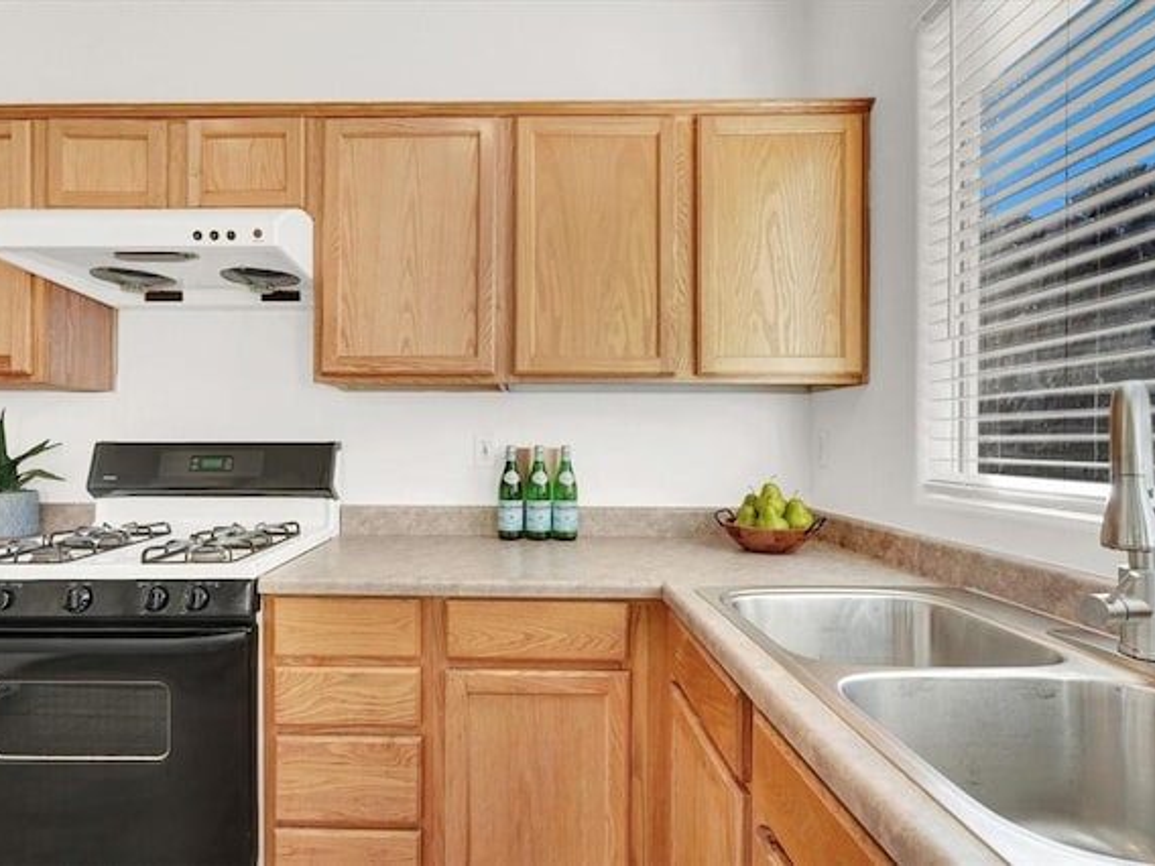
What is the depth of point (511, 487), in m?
2.227
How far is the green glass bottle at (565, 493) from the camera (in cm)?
223.0
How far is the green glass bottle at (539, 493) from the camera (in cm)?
222.3
